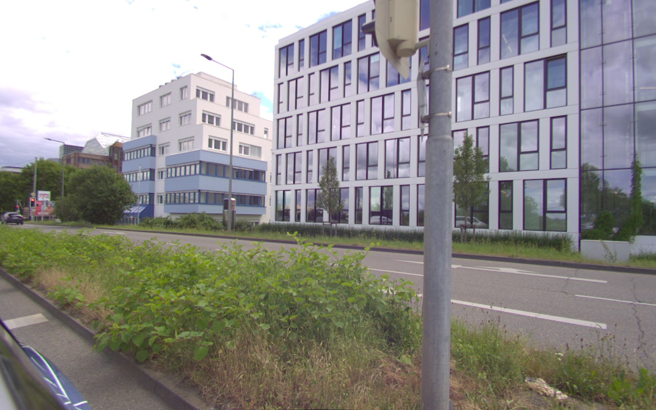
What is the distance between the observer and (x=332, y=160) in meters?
24.4

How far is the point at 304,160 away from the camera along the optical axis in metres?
31.6

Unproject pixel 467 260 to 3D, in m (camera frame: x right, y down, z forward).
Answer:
(4.39, 1.68, 10.34)

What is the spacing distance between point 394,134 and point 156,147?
41524mm

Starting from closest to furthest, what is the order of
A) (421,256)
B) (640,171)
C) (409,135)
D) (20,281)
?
(20,281), (421,256), (640,171), (409,135)

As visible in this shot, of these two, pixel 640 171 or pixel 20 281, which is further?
pixel 640 171

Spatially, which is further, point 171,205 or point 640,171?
point 171,205

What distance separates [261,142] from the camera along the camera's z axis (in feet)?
174

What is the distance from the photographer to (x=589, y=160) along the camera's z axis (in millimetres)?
21739

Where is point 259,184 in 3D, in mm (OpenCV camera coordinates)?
(-9561, -2848, 51329)

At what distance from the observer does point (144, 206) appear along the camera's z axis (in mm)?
53054

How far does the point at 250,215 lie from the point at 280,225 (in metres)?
18.9

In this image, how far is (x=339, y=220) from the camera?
29.1 m

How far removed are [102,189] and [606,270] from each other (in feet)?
122

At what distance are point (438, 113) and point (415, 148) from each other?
23.5 meters

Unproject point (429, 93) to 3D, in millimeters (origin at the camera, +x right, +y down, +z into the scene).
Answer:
(644, -646, 2052)

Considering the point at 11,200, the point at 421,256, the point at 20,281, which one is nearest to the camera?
the point at 20,281

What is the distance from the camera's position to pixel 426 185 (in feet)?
80.0

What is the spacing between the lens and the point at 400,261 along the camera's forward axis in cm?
1017

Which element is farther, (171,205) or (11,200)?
(11,200)

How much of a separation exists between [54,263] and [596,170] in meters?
24.6

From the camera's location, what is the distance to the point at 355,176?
92.6ft

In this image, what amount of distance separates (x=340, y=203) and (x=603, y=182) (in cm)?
1541
